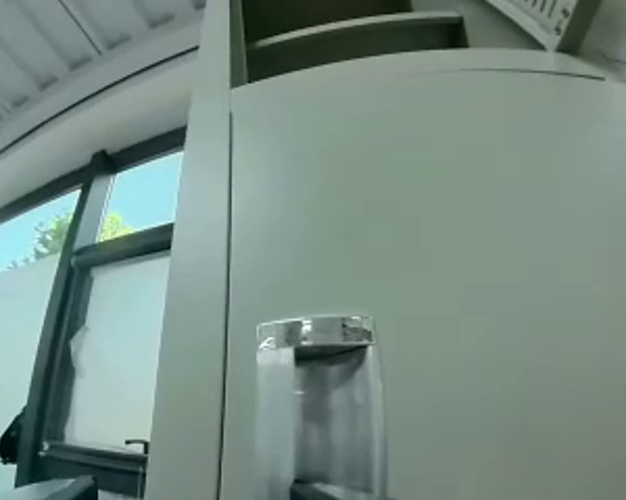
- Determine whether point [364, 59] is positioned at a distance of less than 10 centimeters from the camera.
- no
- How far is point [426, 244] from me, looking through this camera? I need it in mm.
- 133 millimeters
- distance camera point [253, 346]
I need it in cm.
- 10.7 centimeters
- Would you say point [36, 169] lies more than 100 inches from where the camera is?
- no
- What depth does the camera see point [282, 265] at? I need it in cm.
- 12.3 centimeters
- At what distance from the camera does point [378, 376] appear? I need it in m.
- 0.108 meters
